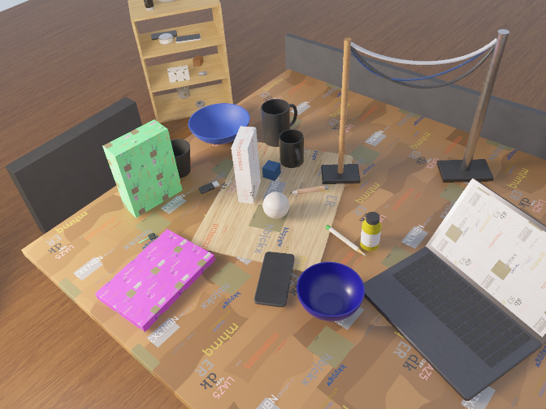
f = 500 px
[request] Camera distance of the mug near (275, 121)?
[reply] Estimated at 4.7 ft.
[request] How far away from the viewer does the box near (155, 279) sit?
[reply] Close to 3.7 ft.
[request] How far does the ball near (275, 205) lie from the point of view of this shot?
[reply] It's roughly 4.0 ft from the lens.
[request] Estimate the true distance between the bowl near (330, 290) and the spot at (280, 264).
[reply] Estimated: 0.4 ft.
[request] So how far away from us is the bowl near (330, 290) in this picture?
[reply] Close to 3.6 ft.
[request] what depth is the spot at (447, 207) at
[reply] Around 4.2 ft.
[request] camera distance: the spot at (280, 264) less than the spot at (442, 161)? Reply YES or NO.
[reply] YES
